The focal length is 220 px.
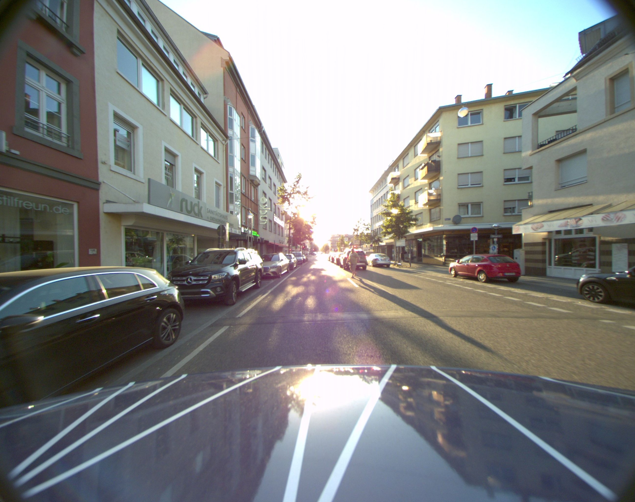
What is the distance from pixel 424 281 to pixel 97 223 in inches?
543

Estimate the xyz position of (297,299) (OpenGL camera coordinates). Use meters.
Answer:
(-0.73, -1.61, -7.82)

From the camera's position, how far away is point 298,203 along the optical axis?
83.1 feet

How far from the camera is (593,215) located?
32.5 ft

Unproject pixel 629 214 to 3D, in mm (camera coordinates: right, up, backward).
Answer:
(11694, 1466, -8395)

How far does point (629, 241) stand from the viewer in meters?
9.34

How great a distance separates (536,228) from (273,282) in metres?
14.7

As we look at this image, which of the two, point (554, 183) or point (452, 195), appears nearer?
point (554, 183)

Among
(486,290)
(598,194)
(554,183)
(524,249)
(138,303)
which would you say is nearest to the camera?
(138,303)

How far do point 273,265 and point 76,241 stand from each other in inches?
322

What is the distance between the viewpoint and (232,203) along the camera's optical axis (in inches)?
742

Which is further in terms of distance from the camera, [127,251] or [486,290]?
[486,290]

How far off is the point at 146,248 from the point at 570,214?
20150 mm

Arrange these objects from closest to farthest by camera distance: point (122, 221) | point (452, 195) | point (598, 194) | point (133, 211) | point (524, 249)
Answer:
point (133, 211) < point (122, 221) < point (598, 194) < point (524, 249) < point (452, 195)

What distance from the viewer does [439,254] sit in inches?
1083

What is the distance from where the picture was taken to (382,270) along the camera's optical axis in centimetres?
1858

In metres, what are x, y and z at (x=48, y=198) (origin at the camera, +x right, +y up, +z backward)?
(-6.91, 1.40, -5.71)

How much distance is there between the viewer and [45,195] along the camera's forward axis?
5.64 metres

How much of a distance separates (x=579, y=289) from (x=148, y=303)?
1151cm

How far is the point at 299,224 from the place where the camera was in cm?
2492

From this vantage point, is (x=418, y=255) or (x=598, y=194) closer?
(x=598, y=194)

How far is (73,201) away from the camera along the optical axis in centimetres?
629

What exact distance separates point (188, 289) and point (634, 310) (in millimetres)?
12547
